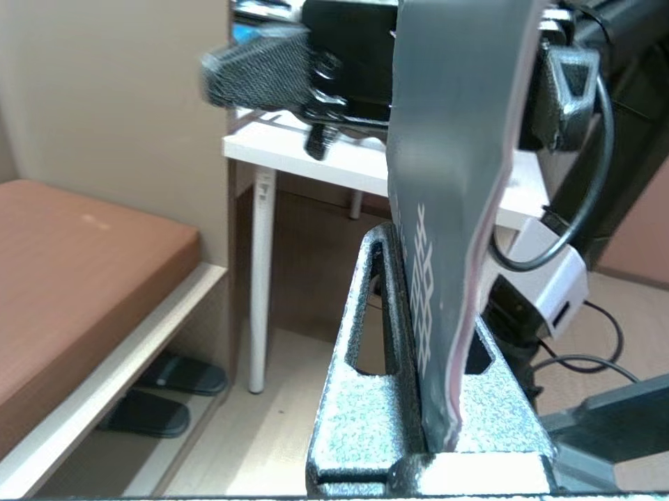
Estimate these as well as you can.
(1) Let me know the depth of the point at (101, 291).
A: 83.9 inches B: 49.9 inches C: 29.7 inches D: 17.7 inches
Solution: C
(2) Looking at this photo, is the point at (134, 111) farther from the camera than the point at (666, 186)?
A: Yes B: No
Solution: B
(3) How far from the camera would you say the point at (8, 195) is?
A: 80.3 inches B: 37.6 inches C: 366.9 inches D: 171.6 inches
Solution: B
